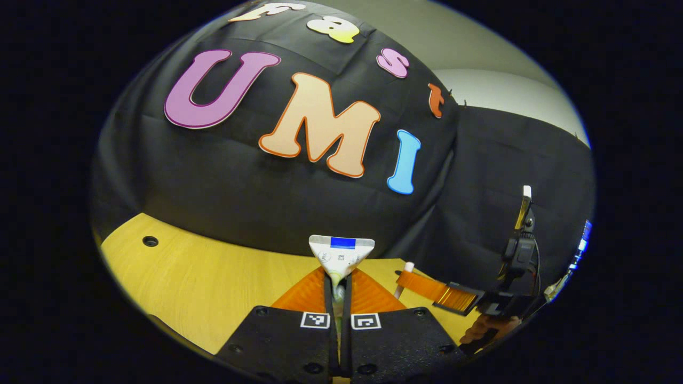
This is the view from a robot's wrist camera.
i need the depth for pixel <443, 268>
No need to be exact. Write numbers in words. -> sixty-seven centimetres
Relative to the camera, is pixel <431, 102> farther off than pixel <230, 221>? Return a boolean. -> true
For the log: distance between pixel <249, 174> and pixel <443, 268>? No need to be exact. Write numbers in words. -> ninety-two centimetres
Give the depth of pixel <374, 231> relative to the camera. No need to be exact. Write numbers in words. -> sixty-three centimetres
